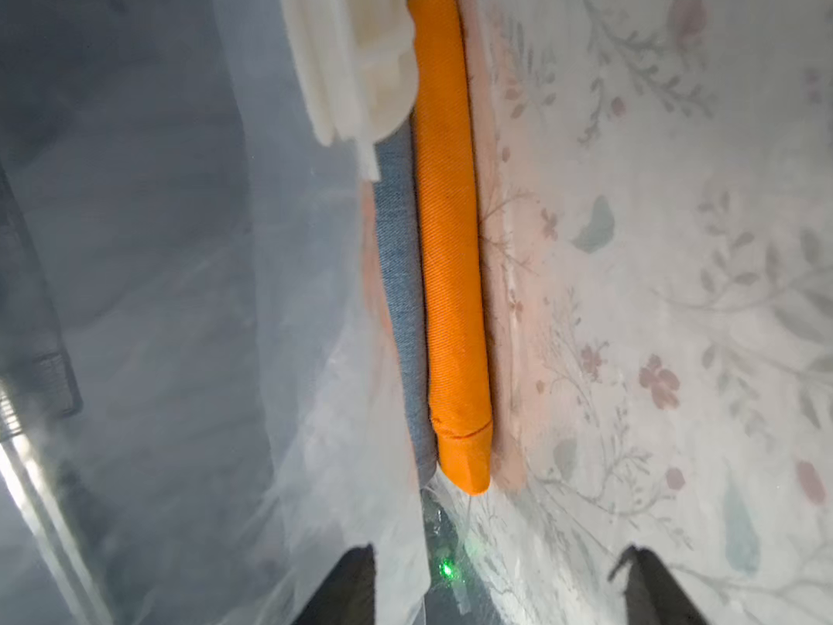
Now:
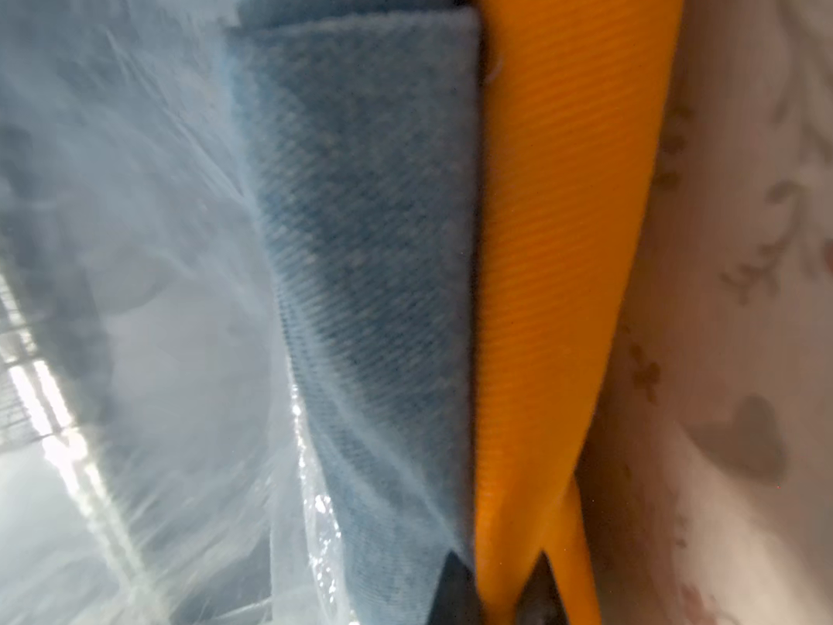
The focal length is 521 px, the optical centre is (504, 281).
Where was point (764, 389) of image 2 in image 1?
[598, 186]
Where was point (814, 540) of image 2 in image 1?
[625, 250]
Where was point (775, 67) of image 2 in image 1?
[583, 31]
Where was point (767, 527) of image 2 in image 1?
[609, 261]
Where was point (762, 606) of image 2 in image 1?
[613, 311]
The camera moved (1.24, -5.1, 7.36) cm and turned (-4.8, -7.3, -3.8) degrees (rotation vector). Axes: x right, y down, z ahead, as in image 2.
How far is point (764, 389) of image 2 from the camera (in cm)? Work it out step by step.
Match in image 1: (598, 186)
Lens distortion: small
Corrected for the turn = (598, 186) rotated by (4.8, 7.3, 3.8) degrees = (679, 145)
Parallax in y = 145 − 389 = -244 px
Pixels from centre = 145 − 281 = -136 px
Depth = (focal length × move down − pixels from centre × move ahead) / parallax = (521 × (-5.1) − (-136) × 7.36) / (-244) = (-2657.1 − (-1000.96)) / (-244) = -1656.14 / (-244) = 6.8 cm
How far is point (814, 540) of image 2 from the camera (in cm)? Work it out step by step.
Match in image 1: (625, 250)
Lens distortion: small, but non-square pixels can throw off triangulation
Depth by eye ≈ 7.1 cm
